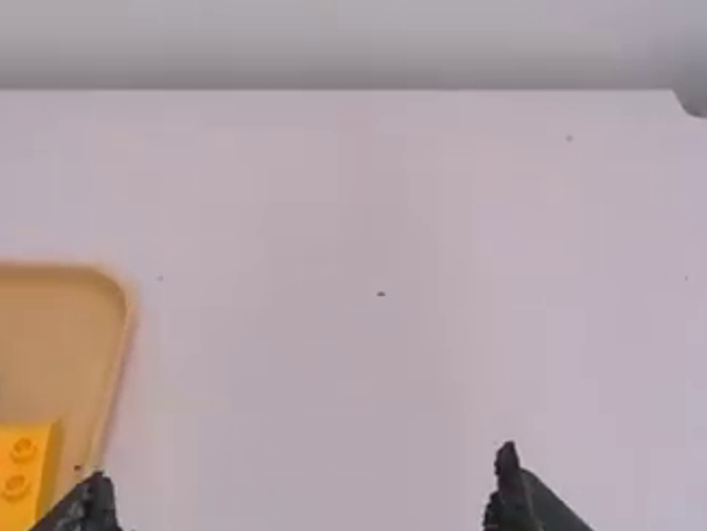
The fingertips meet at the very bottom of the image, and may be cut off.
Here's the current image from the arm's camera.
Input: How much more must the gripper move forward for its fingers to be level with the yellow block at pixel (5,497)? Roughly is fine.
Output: 6 inches ahead.
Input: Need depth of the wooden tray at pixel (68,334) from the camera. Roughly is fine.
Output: About 16 inches.
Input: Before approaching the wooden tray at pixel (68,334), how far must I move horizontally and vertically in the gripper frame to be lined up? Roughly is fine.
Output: You'd move 4 inches left and 6 inches down.
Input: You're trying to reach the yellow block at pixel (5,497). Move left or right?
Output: left
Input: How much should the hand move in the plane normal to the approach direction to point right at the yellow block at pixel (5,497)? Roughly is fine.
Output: Shift 4 inches left and 6 inches down.
